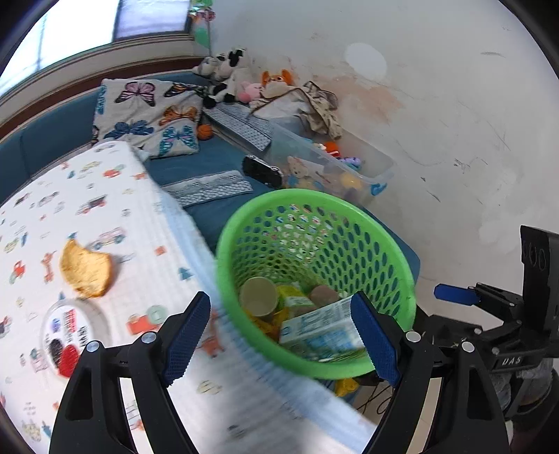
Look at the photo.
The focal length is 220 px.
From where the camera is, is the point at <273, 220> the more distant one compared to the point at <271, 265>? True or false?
false

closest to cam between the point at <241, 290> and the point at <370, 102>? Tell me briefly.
Going with the point at <241, 290>.

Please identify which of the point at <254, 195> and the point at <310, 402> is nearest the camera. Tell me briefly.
the point at <310, 402>

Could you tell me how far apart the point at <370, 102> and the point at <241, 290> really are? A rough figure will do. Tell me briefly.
Roughly 813 mm.

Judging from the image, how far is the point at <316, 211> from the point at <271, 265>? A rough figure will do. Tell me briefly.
149 mm

